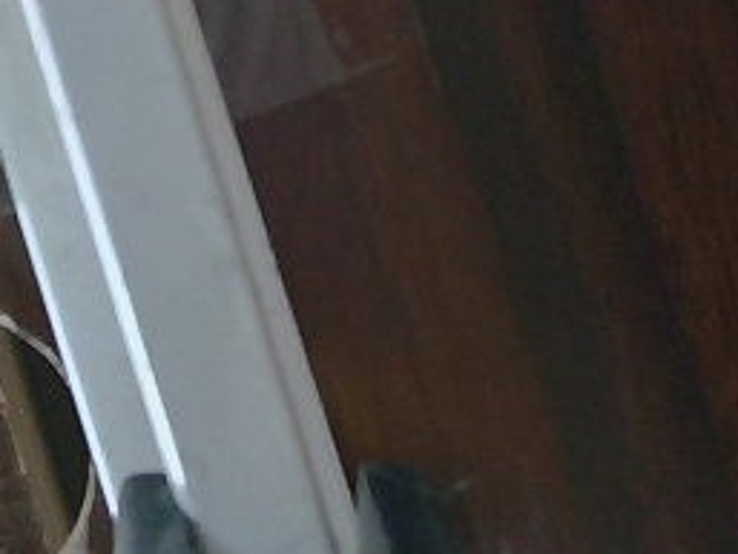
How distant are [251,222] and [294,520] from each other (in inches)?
1.27

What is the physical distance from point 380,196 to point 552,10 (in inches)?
5.46

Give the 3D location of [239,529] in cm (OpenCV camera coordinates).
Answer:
(-1.4, 2.7, 14.5)

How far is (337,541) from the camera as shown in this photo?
14.9cm

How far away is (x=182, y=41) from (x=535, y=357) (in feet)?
0.561

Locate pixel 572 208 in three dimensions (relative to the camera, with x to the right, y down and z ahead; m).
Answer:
(0.044, -0.015, 0.300)

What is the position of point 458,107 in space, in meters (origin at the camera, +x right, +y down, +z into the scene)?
(0.019, -0.037, 0.296)

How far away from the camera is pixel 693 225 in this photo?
0.305 m

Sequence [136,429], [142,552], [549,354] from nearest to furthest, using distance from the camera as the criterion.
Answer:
[142,552], [136,429], [549,354]

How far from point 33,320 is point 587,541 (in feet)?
0.537

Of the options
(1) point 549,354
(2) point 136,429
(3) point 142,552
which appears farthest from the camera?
(1) point 549,354

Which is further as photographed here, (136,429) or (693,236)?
(693,236)

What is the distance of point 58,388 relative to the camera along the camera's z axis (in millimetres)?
276

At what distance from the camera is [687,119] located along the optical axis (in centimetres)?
30.6

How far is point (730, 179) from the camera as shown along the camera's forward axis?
12.09 inches

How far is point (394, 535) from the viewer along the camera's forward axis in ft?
0.454

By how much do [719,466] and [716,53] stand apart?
90 millimetres

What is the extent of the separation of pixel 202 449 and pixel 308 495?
12 mm

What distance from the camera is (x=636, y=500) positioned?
301 mm

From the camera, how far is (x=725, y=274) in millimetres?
306

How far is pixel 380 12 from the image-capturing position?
17.7cm

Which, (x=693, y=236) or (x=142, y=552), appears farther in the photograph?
(x=693, y=236)
